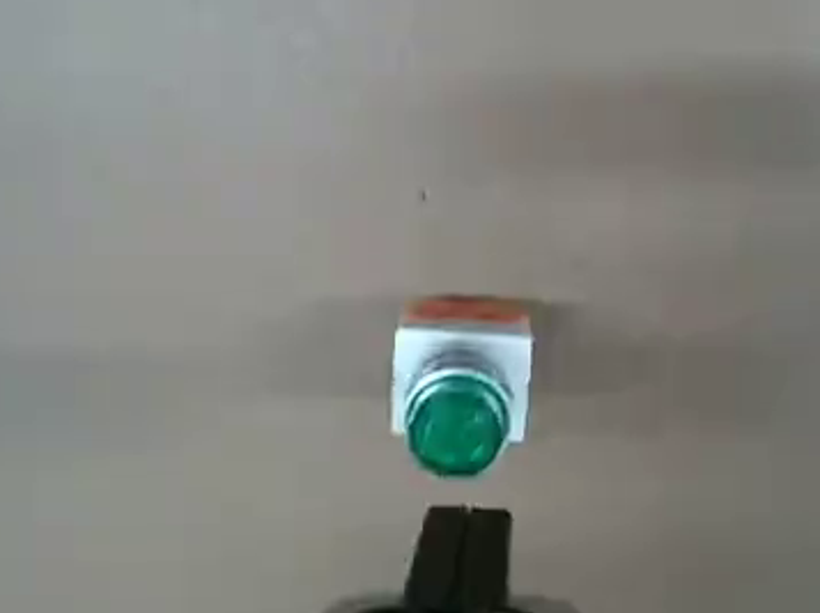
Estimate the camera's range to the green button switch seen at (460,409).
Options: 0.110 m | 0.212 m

0.212 m

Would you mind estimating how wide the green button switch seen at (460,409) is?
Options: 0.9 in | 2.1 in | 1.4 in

0.9 in

